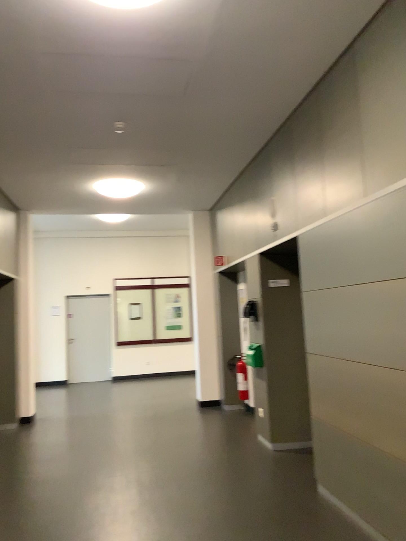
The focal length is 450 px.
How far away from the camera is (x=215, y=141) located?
14.3 feet

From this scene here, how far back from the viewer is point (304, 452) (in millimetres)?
4473

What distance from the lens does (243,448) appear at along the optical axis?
15.2 feet

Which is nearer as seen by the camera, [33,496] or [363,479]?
[363,479]

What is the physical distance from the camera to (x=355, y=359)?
9.51ft

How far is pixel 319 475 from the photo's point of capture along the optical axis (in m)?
3.49

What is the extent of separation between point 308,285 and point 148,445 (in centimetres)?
257

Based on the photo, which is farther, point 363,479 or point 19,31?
point 363,479

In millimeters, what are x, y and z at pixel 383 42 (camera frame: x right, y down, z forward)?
(1003, -1271, 2529)

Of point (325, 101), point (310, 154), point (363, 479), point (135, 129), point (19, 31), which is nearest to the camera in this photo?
point (19, 31)

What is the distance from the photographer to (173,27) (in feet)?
8.63

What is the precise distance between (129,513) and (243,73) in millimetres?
3273

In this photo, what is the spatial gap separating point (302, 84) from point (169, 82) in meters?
0.99

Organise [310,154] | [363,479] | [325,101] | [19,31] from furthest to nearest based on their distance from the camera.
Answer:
[310,154]
[325,101]
[363,479]
[19,31]

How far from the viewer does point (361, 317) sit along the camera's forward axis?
2.81 m

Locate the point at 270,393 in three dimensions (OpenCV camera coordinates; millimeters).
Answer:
(707, 1313, 4770)

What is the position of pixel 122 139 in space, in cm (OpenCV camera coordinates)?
(-75, -120, 418)

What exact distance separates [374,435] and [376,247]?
44.4 inches

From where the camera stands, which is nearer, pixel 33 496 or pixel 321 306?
pixel 321 306

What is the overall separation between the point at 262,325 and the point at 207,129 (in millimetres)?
2134

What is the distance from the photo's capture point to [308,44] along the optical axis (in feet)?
9.41

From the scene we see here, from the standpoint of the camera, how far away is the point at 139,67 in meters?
3.01

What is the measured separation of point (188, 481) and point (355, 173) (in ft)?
9.26
